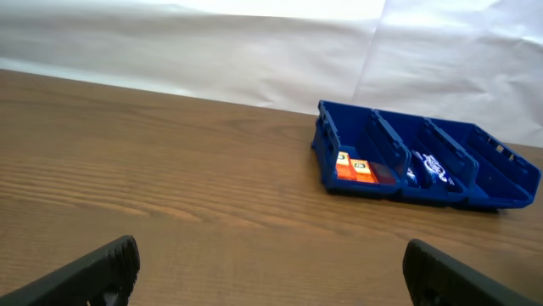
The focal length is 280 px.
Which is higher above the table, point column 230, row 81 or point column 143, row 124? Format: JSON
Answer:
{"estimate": "point column 230, row 81"}
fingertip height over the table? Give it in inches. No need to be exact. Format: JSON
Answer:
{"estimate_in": 6}
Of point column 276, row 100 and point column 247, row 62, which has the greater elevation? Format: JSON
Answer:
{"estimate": "point column 247, row 62"}
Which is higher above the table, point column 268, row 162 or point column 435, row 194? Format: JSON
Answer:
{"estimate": "point column 435, row 194"}
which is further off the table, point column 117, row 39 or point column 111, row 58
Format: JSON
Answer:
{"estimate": "point column 117, row 39"}
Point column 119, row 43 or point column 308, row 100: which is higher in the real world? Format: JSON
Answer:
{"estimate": "point column 119, row 43"}
